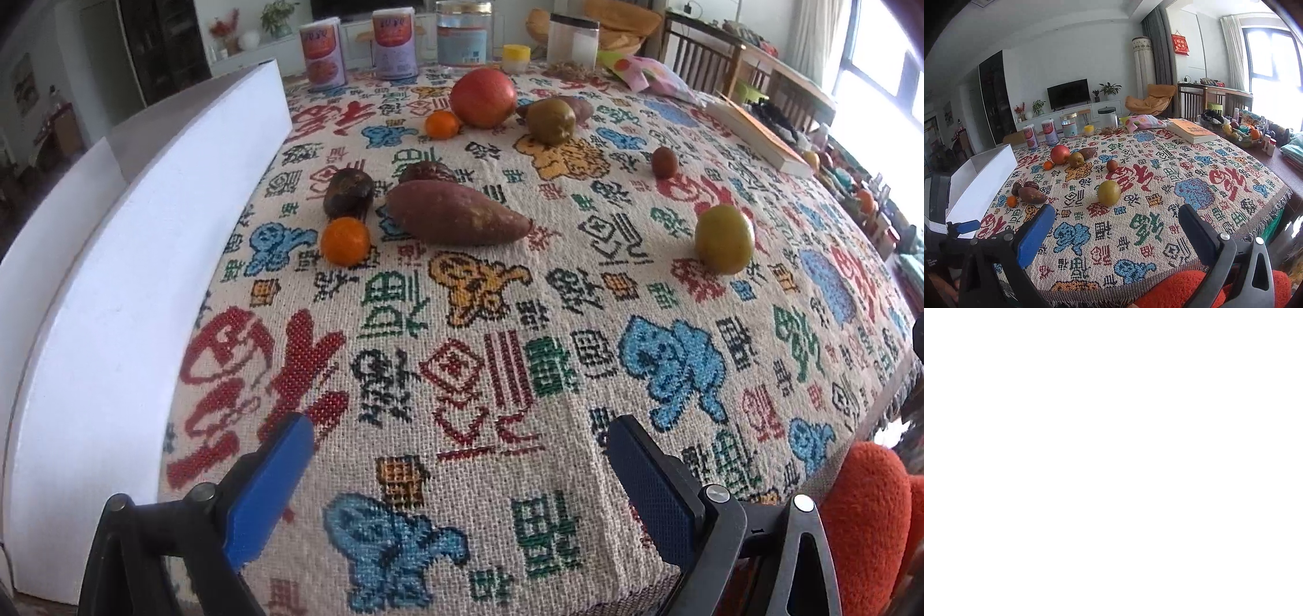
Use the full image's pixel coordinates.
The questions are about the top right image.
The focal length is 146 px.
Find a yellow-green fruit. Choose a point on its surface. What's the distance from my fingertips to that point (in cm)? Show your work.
Where the fingertips would meet: at (1116, 203), depth ≈ 12.9 cm
Yellow-green fruit: at (1109, 192), depth ≈ 27.7 cm
Forward = object depth - fingertip depth = 27.7 - 12.9 = 14.8 cm
Right of the fingertips ≈ -1.4 cm
Down from the fingertips ≈ 2.1 cm
Straight-line distance = sqrt(forward^2 + right^2 + down^2) = sqrt(14.8^2 + (-1.4)^2 + 2.1^2) = 15.0 cm
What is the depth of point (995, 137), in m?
2.64
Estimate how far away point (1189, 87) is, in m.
1.94
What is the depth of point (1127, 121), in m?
0.66
